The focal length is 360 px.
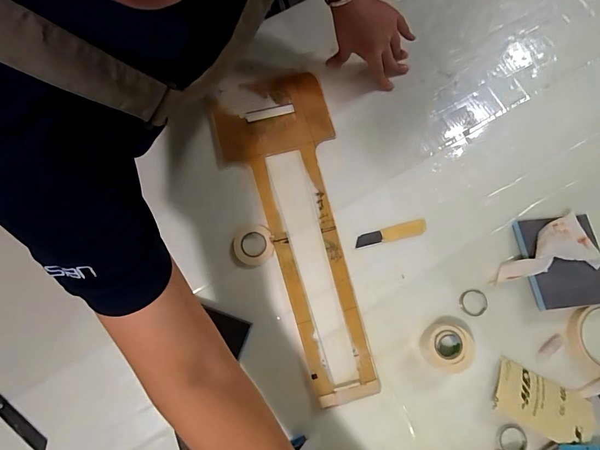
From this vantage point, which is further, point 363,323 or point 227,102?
point 227,102

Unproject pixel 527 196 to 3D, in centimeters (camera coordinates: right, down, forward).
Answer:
(32.7, -4.1, 51.7)

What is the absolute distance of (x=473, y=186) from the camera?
20.33 inches

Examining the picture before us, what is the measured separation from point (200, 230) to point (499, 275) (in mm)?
404

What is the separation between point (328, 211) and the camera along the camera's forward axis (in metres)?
0.499

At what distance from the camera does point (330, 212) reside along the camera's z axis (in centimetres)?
49.8

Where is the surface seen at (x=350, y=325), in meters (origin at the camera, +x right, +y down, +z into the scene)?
(0.066, 0.130, 0.465)

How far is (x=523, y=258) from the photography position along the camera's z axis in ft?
1.586

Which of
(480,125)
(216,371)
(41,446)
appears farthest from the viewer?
(480,125)

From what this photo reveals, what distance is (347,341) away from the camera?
461 mm

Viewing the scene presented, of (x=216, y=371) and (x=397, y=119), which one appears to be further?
(x=397, y=119)

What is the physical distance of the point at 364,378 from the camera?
0.446 meters

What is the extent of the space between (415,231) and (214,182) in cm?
28.7

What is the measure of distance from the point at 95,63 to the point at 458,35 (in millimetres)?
565

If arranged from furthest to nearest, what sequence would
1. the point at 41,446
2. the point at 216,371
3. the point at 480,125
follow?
the point at 480,125 → the point at 41,446 → the point at 216,371

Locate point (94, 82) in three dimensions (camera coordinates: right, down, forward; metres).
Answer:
(-0.116, -0.080, 0.203)

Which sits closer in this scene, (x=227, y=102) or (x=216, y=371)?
(x=216, y=371)

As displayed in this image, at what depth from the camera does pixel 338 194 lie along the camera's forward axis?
504 millimetres

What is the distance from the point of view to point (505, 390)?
1.453ft

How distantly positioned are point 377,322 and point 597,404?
294 millimetres

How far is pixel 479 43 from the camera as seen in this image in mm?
575

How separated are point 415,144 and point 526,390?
0.352 m

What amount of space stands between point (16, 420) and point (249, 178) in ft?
1.365
